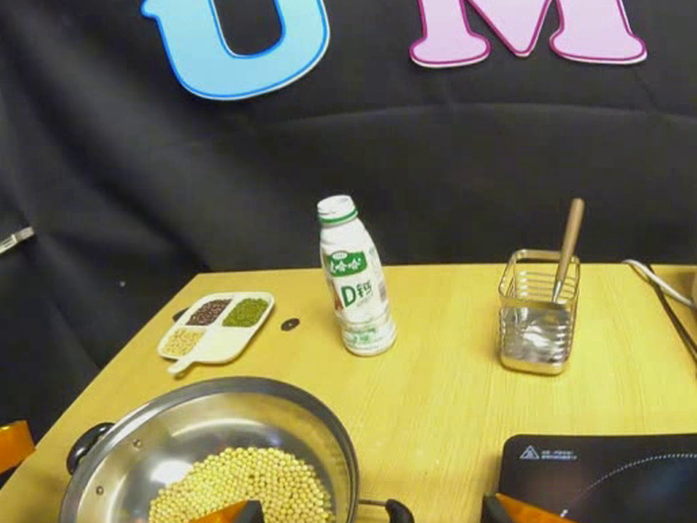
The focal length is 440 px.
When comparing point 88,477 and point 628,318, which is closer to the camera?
point 88,477

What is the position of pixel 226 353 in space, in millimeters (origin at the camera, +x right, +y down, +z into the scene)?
(-160, 132, 535)

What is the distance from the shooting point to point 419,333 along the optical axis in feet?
1.674

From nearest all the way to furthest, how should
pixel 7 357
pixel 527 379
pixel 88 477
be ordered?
pixel 88 477
pixel 527 379
pixel 7 357

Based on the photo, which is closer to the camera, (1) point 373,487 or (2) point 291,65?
(1) point 373,487

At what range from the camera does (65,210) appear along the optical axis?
0.756m

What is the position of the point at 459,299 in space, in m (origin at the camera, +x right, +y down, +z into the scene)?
(0.147, 0.055, 0.555)

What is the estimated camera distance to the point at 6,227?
0.728 meters

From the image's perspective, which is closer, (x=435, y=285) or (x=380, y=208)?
(x=435, y=285)

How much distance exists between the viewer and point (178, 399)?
14.91 inches

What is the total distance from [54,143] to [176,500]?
0.760 m

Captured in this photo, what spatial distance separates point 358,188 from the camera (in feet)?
2.394

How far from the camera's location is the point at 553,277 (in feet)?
1.495

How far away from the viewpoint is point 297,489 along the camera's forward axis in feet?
1.015

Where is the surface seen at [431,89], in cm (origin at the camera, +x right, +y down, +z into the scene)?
(12.3, -30.5, 61.6)

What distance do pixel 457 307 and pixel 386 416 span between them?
20.4 cm

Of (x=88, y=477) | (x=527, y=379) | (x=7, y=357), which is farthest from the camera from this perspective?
(x=7, y=357)

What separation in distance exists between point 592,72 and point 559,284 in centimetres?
40.6

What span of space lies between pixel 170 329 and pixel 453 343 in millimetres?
421

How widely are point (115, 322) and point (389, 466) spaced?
0.813m

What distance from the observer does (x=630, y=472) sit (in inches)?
8.77

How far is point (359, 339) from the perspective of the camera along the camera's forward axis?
48.1 centimetres

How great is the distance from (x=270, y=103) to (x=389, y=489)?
65.9 centimetres
